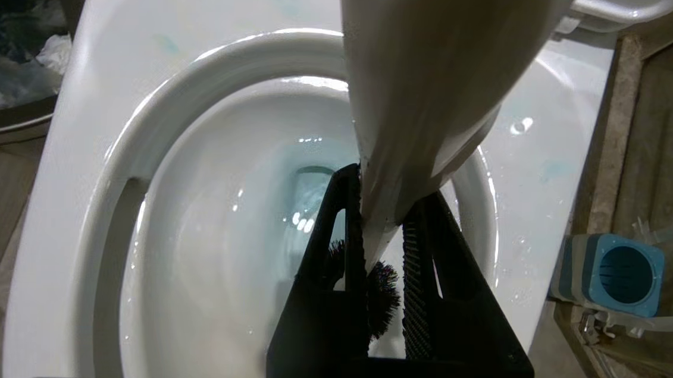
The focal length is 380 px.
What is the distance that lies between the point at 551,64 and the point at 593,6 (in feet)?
0.150

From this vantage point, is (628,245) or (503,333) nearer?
(503,333)

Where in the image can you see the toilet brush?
[424, 90]

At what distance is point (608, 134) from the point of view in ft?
2.177

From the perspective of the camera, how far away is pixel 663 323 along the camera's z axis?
0.503m

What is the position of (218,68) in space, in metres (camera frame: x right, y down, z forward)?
(-0.091, -0.093, 0.298)

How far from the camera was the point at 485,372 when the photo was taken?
6.7 cm

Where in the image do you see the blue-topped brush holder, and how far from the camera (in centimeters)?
(614, 275), 52.6 centimeters

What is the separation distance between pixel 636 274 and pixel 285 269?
488mm

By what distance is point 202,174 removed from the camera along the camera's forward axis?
1.227ft

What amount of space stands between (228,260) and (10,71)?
33.0 centimetres

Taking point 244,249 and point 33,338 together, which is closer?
point 33,338

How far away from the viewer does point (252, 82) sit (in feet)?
1.122

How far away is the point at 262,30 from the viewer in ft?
0.944

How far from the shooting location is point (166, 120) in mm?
301

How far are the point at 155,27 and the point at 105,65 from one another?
0.044m

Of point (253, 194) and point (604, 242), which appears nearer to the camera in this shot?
point (253, 194)

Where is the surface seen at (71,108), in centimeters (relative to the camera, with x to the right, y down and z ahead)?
(-18.6, -5.7, 27.2)

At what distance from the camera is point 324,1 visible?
293 millimetres
